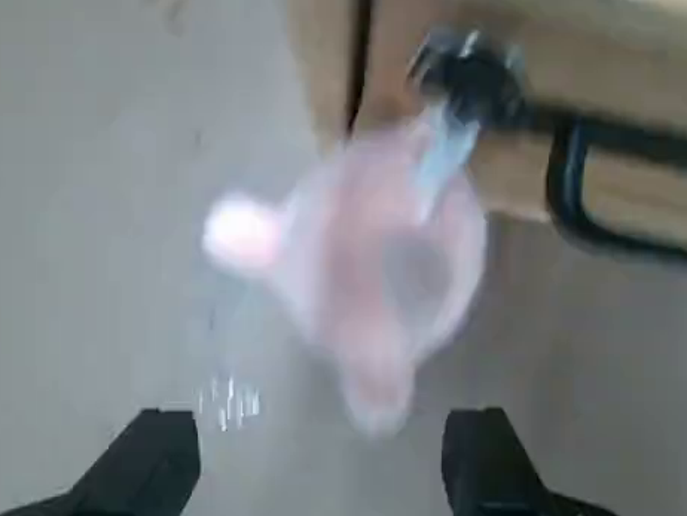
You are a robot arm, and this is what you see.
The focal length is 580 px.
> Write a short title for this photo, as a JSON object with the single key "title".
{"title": "Blurry Pale Pink Object Beside a Black Bar"}
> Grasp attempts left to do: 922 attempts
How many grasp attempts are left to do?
There are 922 grasp attempts left to do.
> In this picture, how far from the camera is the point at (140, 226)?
About 16.1 in
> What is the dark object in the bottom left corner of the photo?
It is one of the black fingers of the gripper.
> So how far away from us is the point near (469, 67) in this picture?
About 4.8 in
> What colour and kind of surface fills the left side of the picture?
A plain grey surface
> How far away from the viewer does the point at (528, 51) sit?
About 4.6 in
